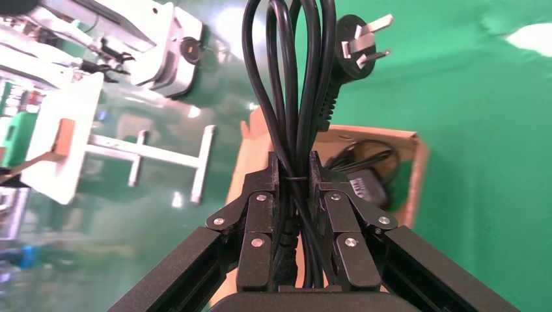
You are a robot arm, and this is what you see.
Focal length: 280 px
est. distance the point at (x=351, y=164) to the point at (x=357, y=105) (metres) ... 0.08
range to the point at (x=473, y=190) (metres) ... 0.27
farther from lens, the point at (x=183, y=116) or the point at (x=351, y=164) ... point at (x=183, y=116)
